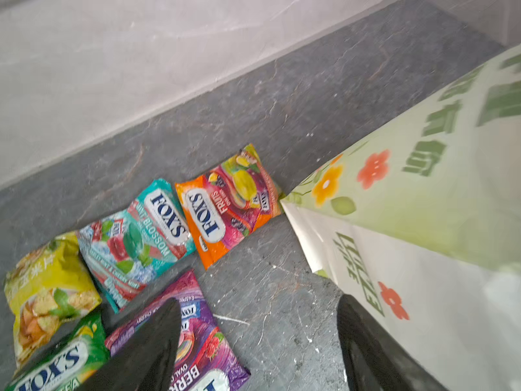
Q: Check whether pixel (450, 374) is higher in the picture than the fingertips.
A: no
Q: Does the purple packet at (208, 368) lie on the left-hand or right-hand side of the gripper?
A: left
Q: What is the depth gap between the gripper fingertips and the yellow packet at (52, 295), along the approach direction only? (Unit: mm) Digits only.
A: 129
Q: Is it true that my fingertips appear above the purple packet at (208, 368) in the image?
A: yes
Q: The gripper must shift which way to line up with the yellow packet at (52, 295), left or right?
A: left
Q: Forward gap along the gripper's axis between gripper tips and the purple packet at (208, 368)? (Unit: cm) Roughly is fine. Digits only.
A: 8
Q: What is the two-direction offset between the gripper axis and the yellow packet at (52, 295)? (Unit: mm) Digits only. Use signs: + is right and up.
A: [-266, -156]
